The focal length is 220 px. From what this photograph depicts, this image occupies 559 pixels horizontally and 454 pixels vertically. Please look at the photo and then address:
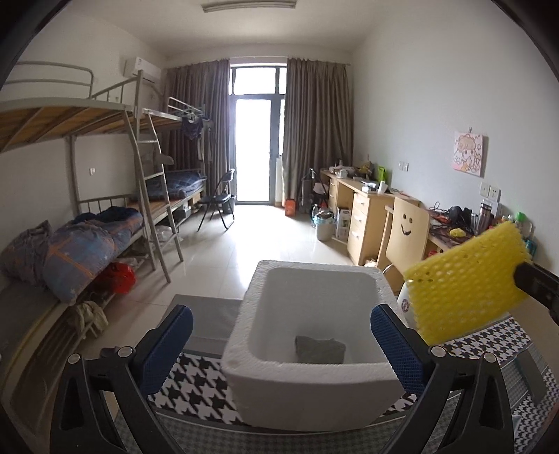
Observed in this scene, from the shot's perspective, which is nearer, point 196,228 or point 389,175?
point 389,175

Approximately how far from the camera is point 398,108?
1786 mm

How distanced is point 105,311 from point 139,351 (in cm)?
178.4

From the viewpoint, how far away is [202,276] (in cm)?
178.7

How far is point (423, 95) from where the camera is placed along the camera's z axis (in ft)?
4.289

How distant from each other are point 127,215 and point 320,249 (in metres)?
1.944

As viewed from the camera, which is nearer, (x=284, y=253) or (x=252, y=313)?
(x=252, y=313)

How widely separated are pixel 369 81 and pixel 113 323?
4002mm

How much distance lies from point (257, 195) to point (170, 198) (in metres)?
1.630

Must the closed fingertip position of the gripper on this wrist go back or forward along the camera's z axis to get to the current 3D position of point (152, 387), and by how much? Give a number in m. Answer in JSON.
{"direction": "back", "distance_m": 0.073}

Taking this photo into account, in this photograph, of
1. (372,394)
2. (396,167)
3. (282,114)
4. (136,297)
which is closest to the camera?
(372,394)

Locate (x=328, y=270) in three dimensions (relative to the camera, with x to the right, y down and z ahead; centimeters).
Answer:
(6.3, 3.5, 27.7)

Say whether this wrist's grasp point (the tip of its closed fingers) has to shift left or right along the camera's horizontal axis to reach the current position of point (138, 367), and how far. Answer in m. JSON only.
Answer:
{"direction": "left", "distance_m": 0.051}

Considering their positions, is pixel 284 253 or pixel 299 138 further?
pixel 299 138

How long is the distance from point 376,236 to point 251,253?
1.242m

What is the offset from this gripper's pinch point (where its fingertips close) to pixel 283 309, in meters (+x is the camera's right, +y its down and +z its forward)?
(0.003, 0.060, 0.166)

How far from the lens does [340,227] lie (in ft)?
8.093

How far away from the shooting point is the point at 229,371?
0.458 feet

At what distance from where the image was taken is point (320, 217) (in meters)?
2.518

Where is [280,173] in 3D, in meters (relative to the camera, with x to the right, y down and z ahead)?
(-0.021, -1.202, 3.597)

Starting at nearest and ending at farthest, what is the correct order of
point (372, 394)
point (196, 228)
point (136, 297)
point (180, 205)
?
1. point (372, 394)
2. point (136, 297)
3. point (180, 205)
4. point (196, 228)

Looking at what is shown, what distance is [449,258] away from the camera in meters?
0.127

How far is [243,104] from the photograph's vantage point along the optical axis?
10.149 ft

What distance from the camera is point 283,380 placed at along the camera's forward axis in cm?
13.5

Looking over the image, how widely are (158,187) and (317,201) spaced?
2287 millimetres

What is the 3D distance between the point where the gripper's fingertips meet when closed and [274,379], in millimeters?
65

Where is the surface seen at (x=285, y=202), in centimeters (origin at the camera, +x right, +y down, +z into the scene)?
(7.4, -63.7, 332.5)
